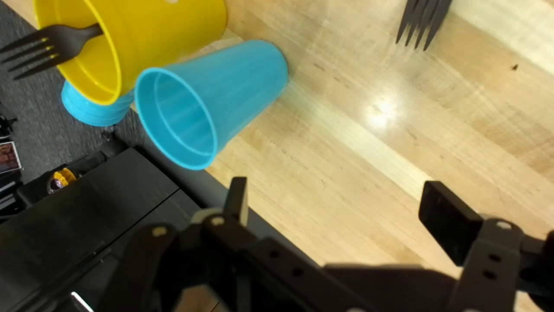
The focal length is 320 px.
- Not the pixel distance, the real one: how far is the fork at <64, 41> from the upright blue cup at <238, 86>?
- 13.8 centimetres.
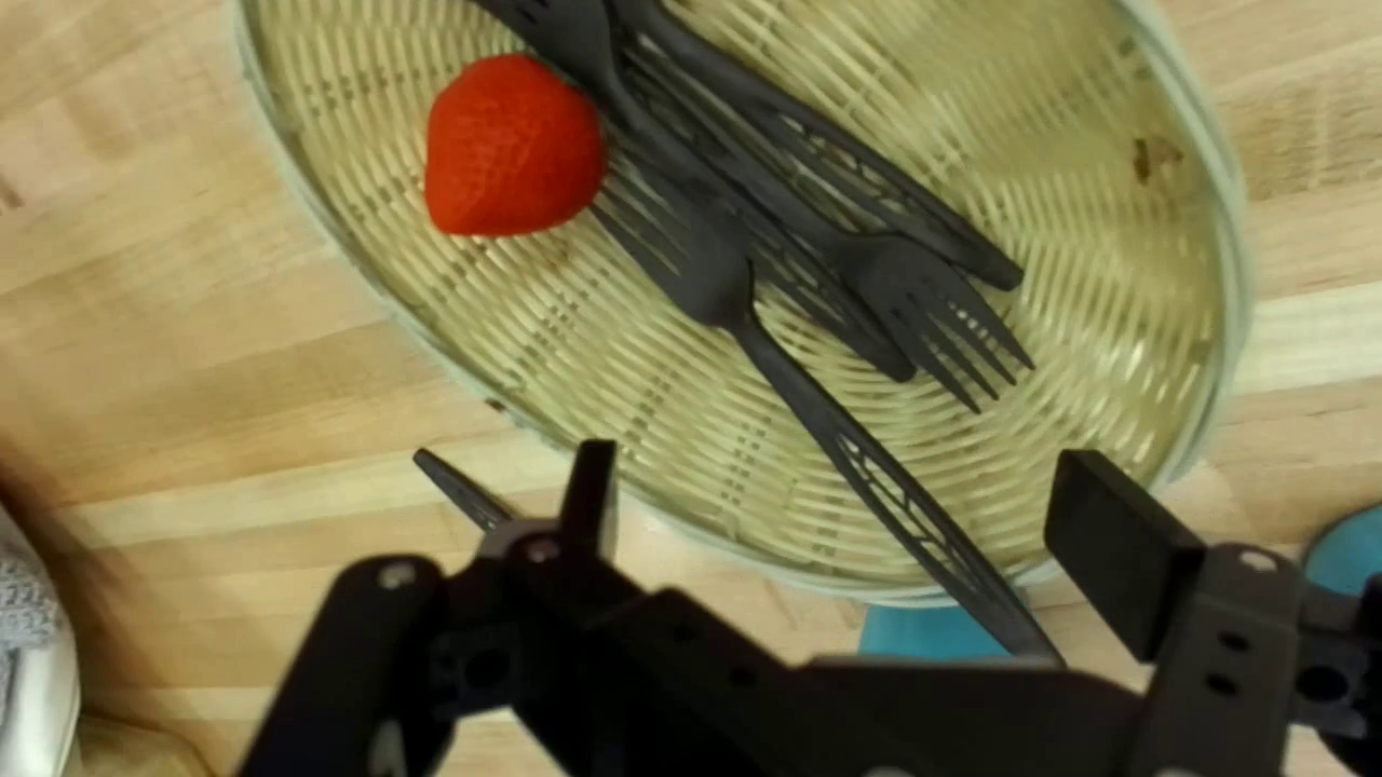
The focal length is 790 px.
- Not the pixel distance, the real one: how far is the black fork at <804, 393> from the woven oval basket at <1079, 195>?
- 8.2 centimetres.
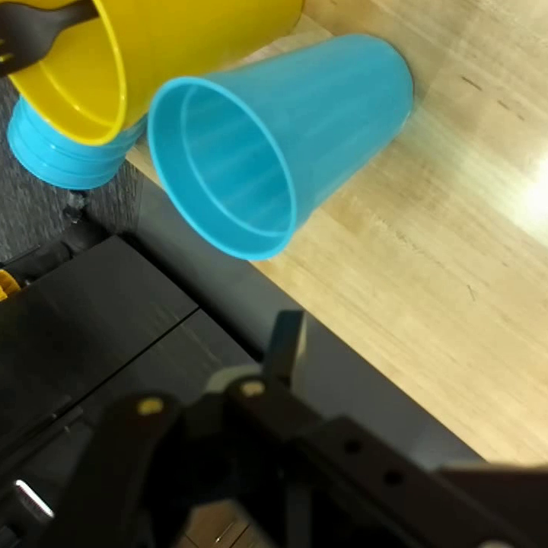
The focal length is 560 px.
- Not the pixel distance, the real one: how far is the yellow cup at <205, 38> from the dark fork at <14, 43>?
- 8.1 centimetres.
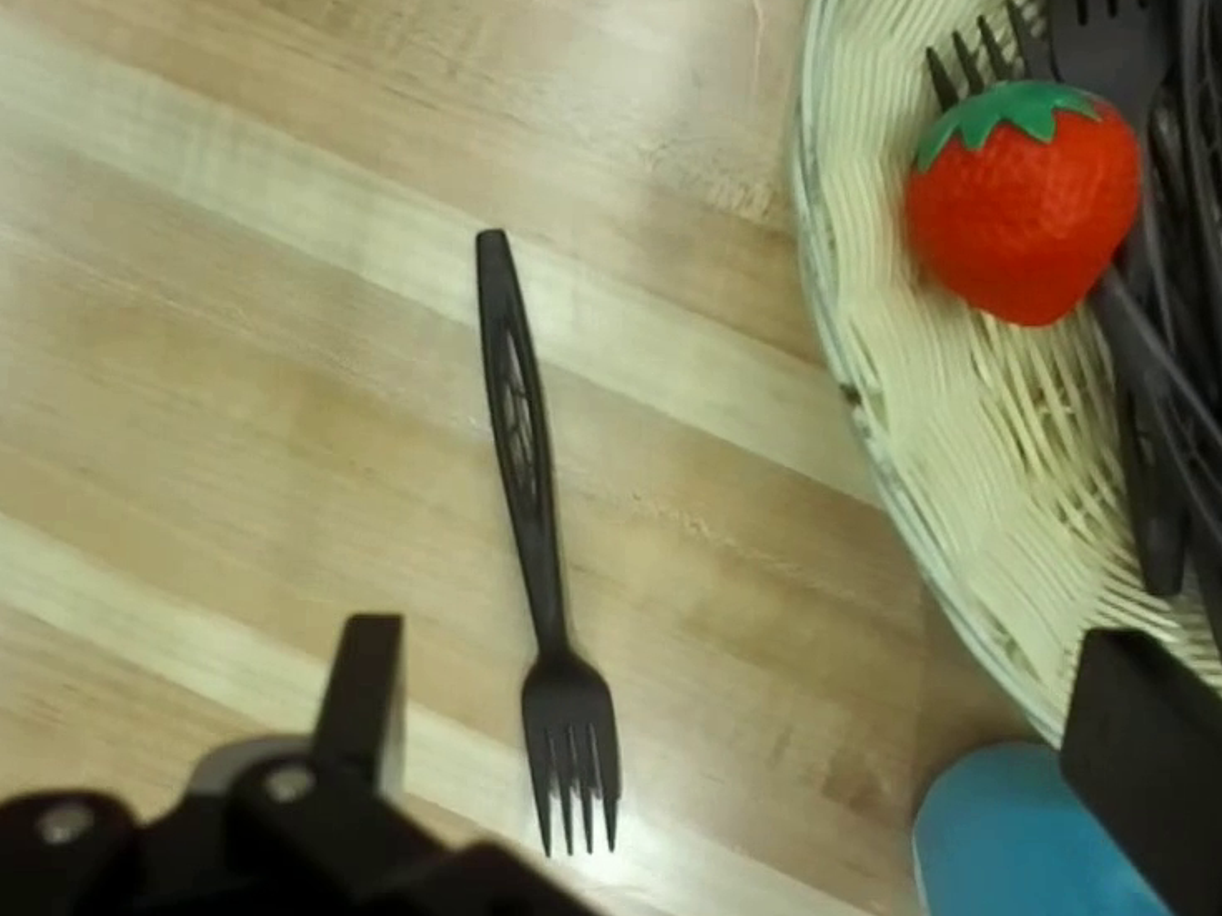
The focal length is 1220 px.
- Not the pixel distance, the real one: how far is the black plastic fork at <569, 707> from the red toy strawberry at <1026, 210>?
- 17.0 centimetres.
